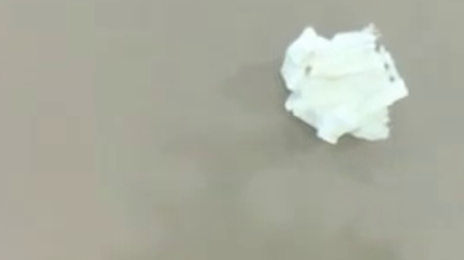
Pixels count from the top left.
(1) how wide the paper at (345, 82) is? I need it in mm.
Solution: 65 millimetres
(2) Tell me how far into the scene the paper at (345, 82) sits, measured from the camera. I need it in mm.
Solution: 356 millimetres
